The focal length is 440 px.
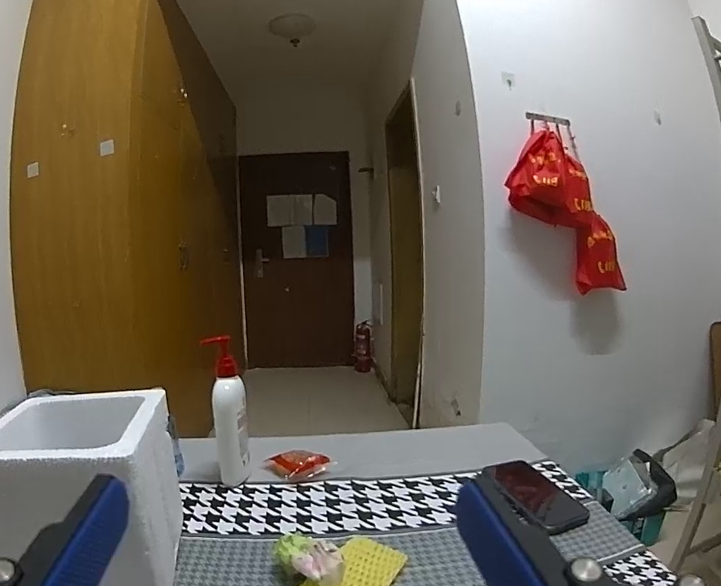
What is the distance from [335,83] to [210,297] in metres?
2.241

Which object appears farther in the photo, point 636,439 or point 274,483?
point 636,439

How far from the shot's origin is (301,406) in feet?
10.011

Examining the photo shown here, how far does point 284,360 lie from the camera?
162.53 inches

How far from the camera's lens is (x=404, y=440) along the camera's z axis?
2.239ft

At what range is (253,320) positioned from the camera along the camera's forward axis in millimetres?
4065

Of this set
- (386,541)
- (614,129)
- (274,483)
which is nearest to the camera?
(386,541)

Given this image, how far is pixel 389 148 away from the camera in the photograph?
3.020 m

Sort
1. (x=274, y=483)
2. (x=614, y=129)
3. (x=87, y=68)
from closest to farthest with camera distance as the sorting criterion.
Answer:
(x=274, y=483) < (x=87, y=68) < (x=614, y=129)

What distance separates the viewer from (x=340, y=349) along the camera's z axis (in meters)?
4.194

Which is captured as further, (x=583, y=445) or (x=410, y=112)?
(x=410, y=112)

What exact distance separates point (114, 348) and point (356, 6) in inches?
91.79

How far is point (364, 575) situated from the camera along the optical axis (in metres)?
0.337

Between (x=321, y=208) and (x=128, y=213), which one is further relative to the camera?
(x=321, y=208)

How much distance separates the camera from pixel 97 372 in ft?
4.821

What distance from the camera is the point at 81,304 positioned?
1.441m

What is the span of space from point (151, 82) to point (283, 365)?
3.048 metres

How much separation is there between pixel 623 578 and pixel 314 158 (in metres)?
4.096

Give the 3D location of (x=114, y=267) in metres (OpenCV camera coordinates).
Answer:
(-0.916, -0.123, 1.450)

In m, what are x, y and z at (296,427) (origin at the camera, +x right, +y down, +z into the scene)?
(-0.396, 0.851, 2.641)

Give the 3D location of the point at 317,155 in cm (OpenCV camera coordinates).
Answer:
(-37.8, -132.9, 402.9)

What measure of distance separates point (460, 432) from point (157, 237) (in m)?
1.582

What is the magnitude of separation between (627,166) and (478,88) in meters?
0.727
